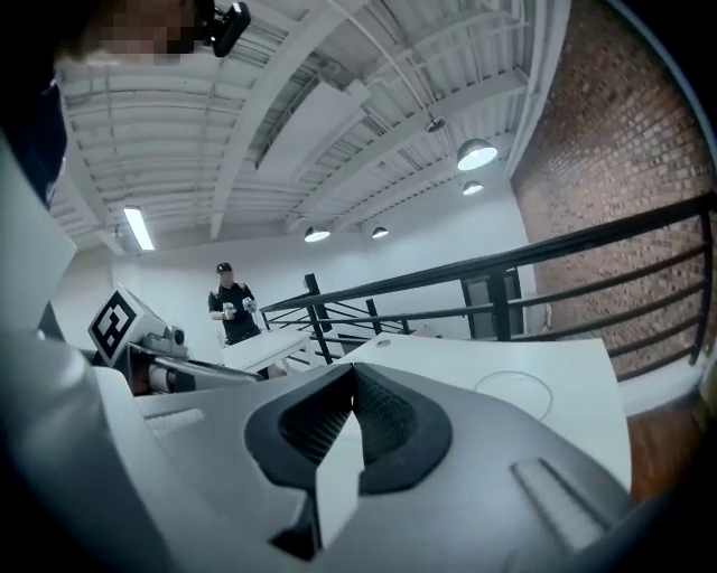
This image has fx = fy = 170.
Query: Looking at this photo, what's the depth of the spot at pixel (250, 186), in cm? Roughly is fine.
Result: 230 cm
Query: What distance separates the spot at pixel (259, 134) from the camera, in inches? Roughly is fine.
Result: 56 in
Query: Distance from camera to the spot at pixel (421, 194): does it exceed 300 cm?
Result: yes
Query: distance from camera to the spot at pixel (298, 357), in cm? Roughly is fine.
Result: 205 cm
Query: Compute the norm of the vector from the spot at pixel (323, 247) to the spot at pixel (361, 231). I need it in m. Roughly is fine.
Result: 2.14 m
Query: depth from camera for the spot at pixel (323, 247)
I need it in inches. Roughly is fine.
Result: 202 in
